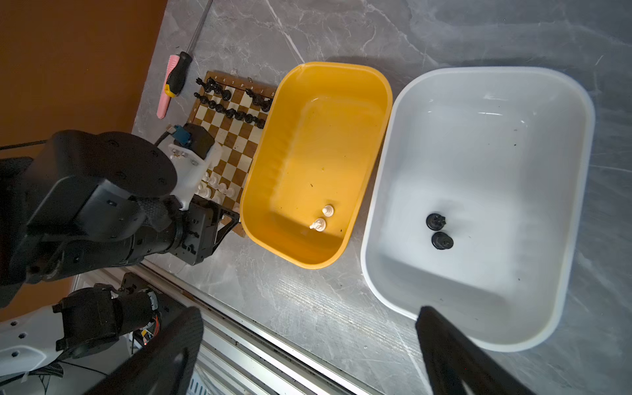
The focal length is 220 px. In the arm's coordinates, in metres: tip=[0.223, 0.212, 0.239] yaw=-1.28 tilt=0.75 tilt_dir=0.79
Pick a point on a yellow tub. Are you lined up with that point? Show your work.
Yellow tub: pixel (328, 119)
Where the gripper would land if it went straight down: (367, 266)
Error right in the picture ~ -0.061 m
Error up in the picture ~ 0.198 m
Picture right, in the arm's axes = (cos(yaw), sin(yaw)) = (cos(-1.28), sin(-1.28)) = (0.287, -0.958)
Picture up, in the arm's axes = (-sin(yaw), cos(yaw)) = (0.958, 0.287)
Move = error right * picture right + error up * picture up = -0.061 * (0.287, -0.958) + 0.198 * (0.958, 0.287) = (0.172, 0.115) m
Goal = tip + move = (0.223, 0.212) + (0.172, 0.115) = (0.395, 0.327) m
Length of the move = sqrt(0.172**2 + 0.115**2) = 0.207 m
Lined up (within 0.02 m)? 0.207 >= 0.02, so no
